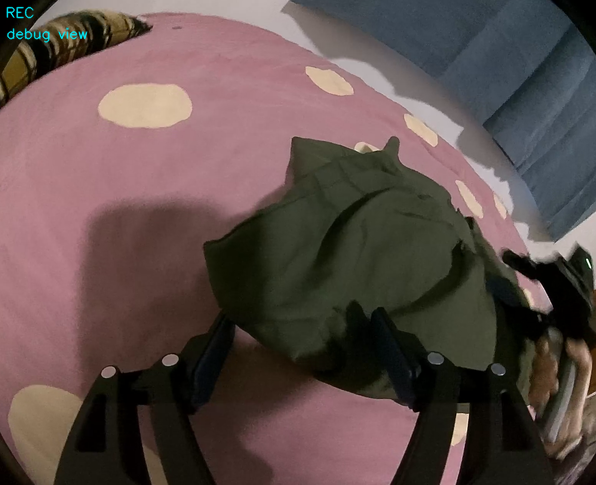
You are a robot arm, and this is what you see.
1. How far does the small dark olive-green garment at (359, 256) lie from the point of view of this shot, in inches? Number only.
5.4
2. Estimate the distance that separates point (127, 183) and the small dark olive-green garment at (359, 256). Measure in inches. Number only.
6.2
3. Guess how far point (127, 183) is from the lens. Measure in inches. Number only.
4.8
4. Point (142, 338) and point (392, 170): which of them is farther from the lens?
point (392, 170)
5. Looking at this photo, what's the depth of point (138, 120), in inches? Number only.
5.9
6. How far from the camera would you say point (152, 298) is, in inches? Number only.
3.9
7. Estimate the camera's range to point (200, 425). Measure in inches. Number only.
3.1
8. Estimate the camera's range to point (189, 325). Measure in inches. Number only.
4.0
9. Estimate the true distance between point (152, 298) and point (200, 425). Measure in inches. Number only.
2.6
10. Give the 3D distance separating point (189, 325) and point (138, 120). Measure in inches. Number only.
7.0
